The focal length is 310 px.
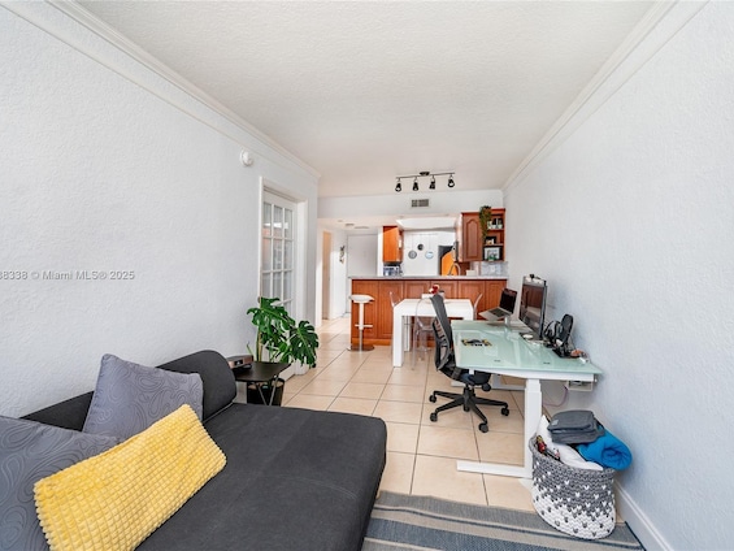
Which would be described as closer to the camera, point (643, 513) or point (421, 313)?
point (643, 513)

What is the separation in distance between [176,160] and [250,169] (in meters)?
0.84

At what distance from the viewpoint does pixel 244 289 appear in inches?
114

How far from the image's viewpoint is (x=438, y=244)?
773cm

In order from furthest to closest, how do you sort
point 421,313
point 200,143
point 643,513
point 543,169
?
1. point 421,313
2. point 543,169
3. point 200,143
4. point 643,513

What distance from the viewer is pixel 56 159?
4.91ft

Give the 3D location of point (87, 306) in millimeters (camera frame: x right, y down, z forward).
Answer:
(-1373, 149, 1629)

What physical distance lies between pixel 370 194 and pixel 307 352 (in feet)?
12.2

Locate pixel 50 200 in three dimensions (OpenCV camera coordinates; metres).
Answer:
(-1.40, -0.33, 1.48)

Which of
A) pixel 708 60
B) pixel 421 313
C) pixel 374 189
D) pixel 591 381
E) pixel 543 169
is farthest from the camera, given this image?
pixel 374 189

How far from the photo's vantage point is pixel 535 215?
10.8 ft

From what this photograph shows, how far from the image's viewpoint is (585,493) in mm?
1449

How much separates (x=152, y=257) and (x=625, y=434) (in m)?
2.84

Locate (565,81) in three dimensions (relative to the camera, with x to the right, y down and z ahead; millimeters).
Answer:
(1336, -1300, 2018)

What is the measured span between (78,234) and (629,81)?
2914 mm

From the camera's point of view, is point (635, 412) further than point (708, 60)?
Yes

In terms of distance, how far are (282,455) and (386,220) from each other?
198 inches

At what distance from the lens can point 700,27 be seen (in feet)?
3.77

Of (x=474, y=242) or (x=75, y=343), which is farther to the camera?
(x=474, y=242)

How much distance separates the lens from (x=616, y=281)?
168 cm

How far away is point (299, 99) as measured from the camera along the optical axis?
238 cm

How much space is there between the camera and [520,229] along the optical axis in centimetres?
402

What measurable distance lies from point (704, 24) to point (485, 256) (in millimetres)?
4307
